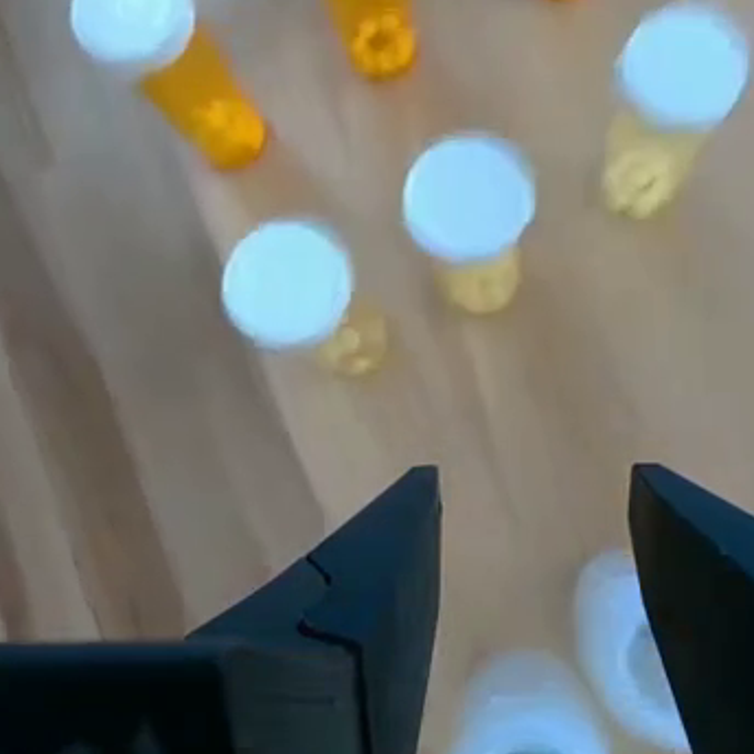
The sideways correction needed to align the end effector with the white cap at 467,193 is 1.3 centimeters to the left.
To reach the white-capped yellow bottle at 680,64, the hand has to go right.
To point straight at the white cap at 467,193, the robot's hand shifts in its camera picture up.
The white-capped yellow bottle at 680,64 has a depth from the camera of 14.8 centimeters.
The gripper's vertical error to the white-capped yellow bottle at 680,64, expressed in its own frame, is 6.4 centimeters up.
